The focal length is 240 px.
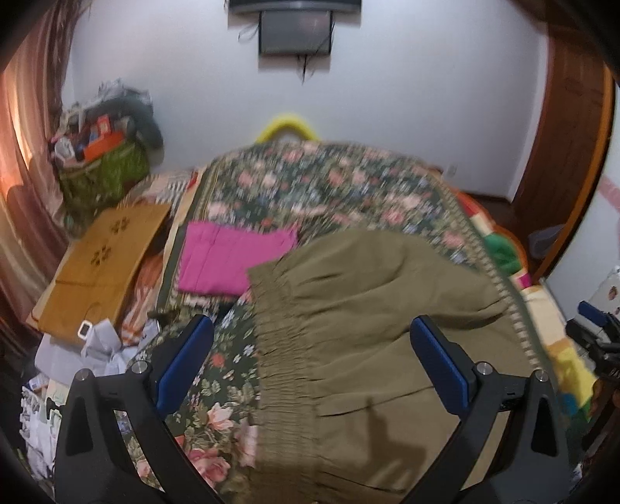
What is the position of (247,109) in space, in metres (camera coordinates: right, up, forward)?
(-0.390, 0.855, 1.241)

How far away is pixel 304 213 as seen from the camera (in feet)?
2.05

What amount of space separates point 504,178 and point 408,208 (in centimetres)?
202.9

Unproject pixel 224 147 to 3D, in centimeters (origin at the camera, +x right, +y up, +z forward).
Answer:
(-56.6, 66.9, 138.4)

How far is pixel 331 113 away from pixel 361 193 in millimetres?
960

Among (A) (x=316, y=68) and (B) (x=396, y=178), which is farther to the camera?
(A) (x=316, y=68)

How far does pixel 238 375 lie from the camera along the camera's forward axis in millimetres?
244

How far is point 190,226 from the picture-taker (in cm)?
49.3

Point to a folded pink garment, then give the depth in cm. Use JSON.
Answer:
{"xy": [229, 259], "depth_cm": 45.4}

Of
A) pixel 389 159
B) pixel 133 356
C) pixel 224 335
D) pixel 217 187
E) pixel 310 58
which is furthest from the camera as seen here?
pixel 310 58

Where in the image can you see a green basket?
(105,174)

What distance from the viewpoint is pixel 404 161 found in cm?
70.5

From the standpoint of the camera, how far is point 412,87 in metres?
1.18

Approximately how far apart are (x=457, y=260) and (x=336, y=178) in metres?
0.41

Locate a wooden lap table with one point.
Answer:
(105, 259)

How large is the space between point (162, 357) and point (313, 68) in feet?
4.95

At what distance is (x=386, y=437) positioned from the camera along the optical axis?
0.15 meters

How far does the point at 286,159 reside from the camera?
696 mm

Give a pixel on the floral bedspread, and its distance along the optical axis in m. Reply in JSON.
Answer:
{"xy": [310, 186], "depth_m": 0.656}

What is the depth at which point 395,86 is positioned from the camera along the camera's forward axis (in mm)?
1180

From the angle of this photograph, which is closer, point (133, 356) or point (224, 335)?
point (224, 335)
